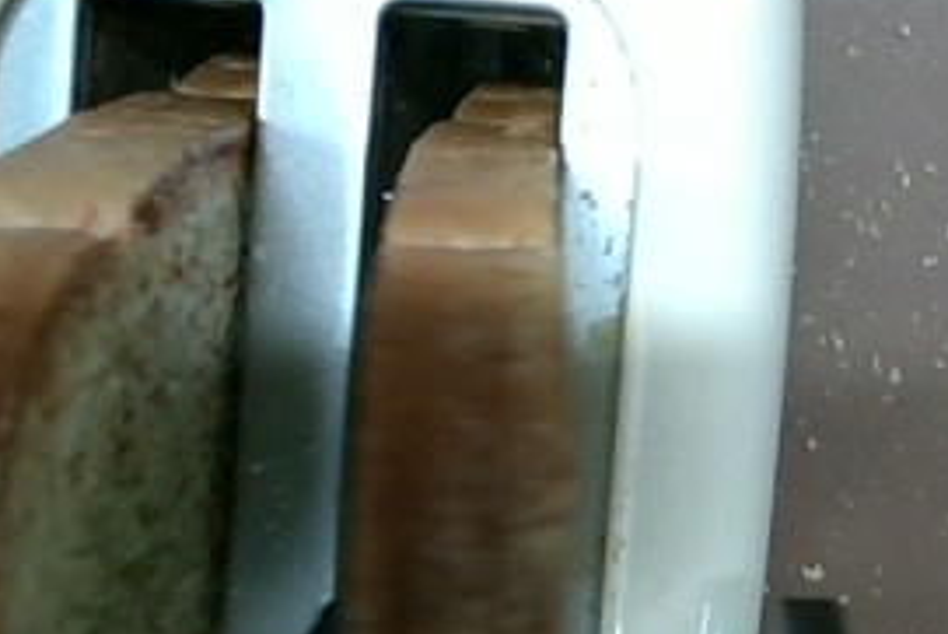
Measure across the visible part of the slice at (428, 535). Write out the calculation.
Physical size ≈ 2.0 cm
Edge pixels: (347, 534), (570, 537)
Apparent size = √((570 − 347)² + (537 − 534)²) = 223 px
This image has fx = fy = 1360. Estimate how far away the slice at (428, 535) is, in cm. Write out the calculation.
Distance from the camera = focal length × physical size / apparent size = 1360 × 2.0 / 223 = 12.2 cm
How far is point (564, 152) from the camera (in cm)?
17.9
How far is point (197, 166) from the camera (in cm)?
16.1
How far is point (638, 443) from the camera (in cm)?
17.7
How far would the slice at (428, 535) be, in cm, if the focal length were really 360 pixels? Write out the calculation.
Distance from the camera = focal length × physical size / apparent size = 360 × 2.0 / 223 = 3.2 cm
